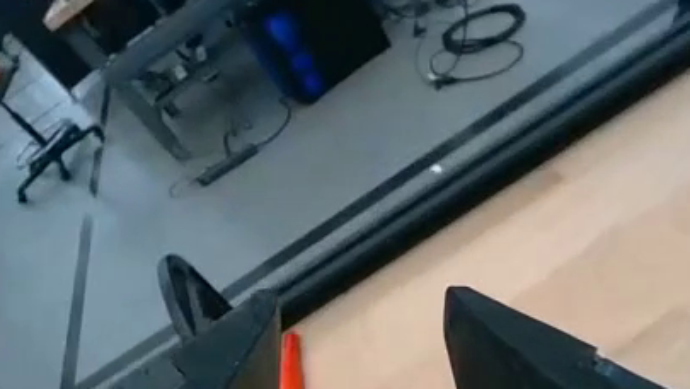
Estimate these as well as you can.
Prompt: Pixel (343,17) is how far from the camera, in feet? Leave out the unit.
Response: 7.4

Prompt: Pixel (74,171) is how far from the camera, in feet? Leave out the unit.
Response: 10.6

Prompt: Pixel (281,0) is how far from the camera, in feet? Leave out the unit.
Response: 7.1

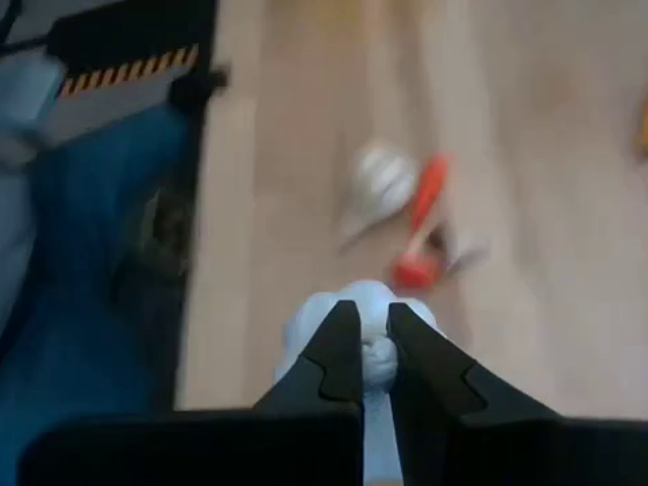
Prompt: Pixel (346,58) is how far from the camera, in feet? Leave out the unit.
Response: 1.2

Prompt: Pixel (597,251) is how far from the camera, in feet? Leave out the unit.
Response: 0.8

Prompt: Pixel (192,216) is how far from the camera, in feet? Leave out the unit.
Response: 1.1

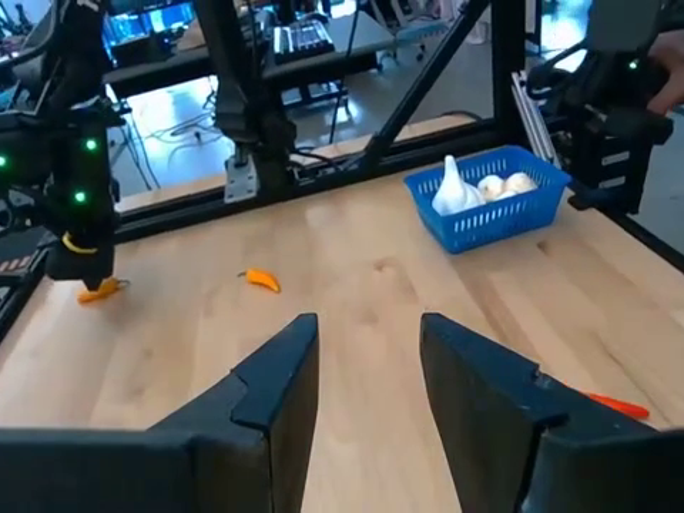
Prompt: Pixel (204,376) is how far from the camera, in feet? Leave out the unit.
Response: 1.4

Prompt: Pixel (394,208) is how far from the camera, in feet? Leave out the unit.
Response: 2.0

Prompt: Pixel (532,204) is how far from the camera, in feet? Leave out the unit.
Response: 1.6

